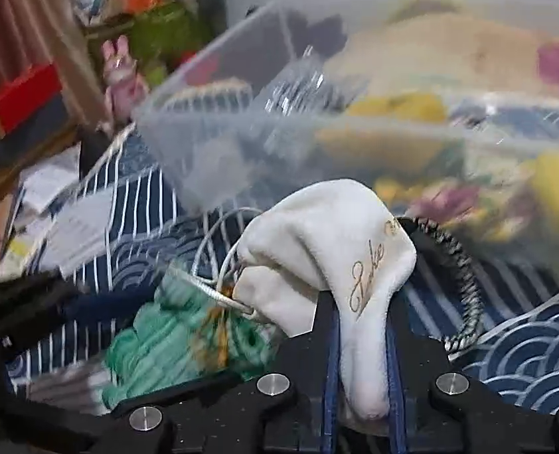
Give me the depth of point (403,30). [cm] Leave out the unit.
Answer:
25.4
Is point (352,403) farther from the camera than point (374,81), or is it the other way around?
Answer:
point (374,81)
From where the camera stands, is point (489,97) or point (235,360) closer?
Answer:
point (235,360)
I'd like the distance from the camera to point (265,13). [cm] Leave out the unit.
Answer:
27.6
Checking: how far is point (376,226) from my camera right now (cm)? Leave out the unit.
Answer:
12.0
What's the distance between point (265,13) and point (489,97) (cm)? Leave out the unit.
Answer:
17.4
